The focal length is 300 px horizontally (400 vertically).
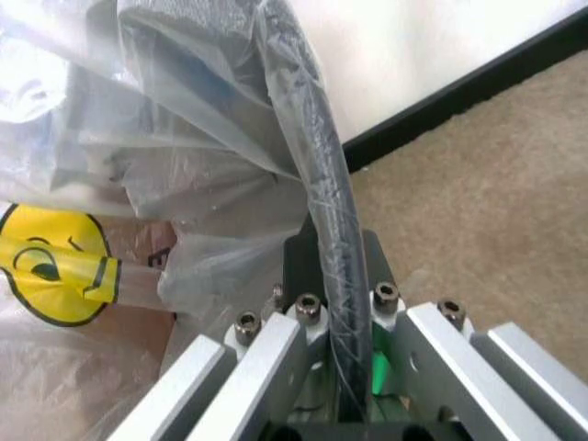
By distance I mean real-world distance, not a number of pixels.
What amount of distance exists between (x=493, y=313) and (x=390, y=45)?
26.5cm

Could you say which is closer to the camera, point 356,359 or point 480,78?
point 356,359

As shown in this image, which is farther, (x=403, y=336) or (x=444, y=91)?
(x=444, y=91)

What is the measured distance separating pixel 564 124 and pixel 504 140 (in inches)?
2.77

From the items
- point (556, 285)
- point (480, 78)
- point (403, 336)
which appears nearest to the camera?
point (403, 336)

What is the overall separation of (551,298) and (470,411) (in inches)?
14.73

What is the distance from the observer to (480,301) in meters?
0.36

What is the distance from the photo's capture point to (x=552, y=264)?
1.133 ft

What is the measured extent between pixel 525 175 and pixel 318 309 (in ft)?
1.44

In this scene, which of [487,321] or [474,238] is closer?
[487,321]

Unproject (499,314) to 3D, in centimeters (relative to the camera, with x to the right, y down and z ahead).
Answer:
(24.1, 7.9, 34.3)

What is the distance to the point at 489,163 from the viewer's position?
1.395ft

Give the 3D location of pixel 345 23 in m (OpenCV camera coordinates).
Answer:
(0.061, -0.167, 0.331)

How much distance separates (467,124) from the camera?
1.516 feet

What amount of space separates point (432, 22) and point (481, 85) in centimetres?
11.5

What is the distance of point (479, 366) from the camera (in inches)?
2.62

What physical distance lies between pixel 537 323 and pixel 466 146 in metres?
0.21

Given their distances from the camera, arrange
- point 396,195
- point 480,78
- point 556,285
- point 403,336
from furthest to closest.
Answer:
point 396,195, point 480,78, point 556,285, point 403,336

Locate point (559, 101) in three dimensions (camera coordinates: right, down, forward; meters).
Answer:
(0.381, -0.130, 0.420)

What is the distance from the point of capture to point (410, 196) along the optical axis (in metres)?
0.45

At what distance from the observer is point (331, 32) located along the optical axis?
0.34 m

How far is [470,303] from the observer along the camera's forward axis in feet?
1.18

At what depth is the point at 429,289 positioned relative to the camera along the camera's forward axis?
0.39 meters
